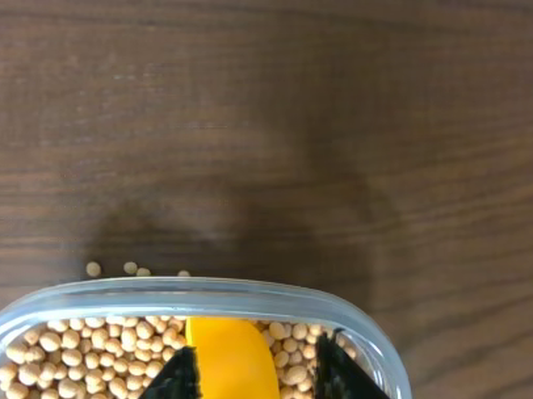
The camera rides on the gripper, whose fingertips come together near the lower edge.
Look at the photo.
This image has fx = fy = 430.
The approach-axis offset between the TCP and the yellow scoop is 4.1 cm.
